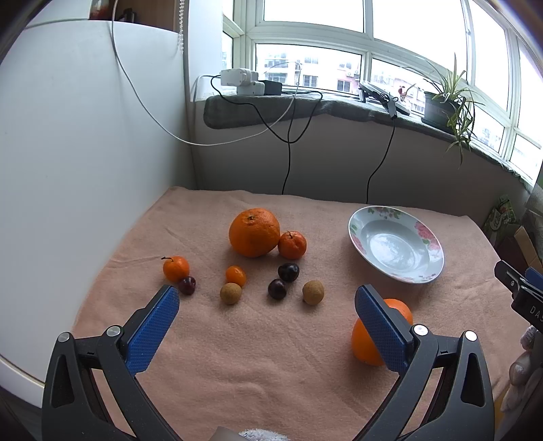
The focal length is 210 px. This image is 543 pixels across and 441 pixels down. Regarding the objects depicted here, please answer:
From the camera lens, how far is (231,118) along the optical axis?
0.467 meters

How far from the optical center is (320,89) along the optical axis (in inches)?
39.92

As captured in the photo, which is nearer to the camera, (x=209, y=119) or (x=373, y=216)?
(x=373, y=216)

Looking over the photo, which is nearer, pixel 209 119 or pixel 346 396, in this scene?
pixel 346 396

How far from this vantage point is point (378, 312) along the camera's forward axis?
0.079 metres

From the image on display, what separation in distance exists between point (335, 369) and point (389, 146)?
0.507 metres

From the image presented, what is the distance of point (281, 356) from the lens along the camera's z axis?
184 millimetres

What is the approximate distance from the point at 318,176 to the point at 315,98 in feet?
0.678

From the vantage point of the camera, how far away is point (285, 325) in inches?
8.38

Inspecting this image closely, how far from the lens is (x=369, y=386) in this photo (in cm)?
14.7

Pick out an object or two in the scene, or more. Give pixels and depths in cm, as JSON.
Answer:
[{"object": "small fruits", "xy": [277, 288], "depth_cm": 24.0}]

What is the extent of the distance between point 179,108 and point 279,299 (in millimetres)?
483

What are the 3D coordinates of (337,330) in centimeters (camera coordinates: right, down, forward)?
(7.8, 11.8, 20.6)

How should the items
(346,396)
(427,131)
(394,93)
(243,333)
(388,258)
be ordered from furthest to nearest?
(394,93)
(427,131)
(388,258)
(243,333)
(346,396)

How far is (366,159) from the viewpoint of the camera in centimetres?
48.6

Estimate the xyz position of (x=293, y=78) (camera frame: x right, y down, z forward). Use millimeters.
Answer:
(154, -893, 1031)

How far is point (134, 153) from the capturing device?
1.000 ft

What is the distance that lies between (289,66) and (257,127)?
0.885 meters
